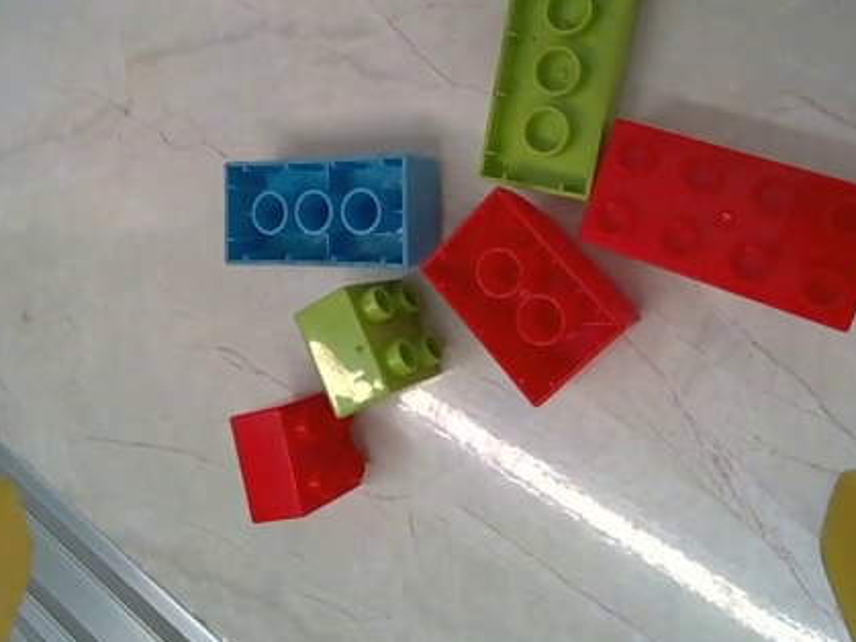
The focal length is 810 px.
Which of the two gets the larger horizontal pixel coordinate, the red lego at (299, 456) or the red studded plastic brick at (783, 236)? Answer: The red studded plastic brick.
Name the side of the blue brick at (366, 211) where the red studded plastic brick at (783, 236) is, left or right. Answer: Right.
If the red lego at (299, 456) were dragged vertically to the bottom of the photo, would the bottom-right quarter contain it? Answer: No.
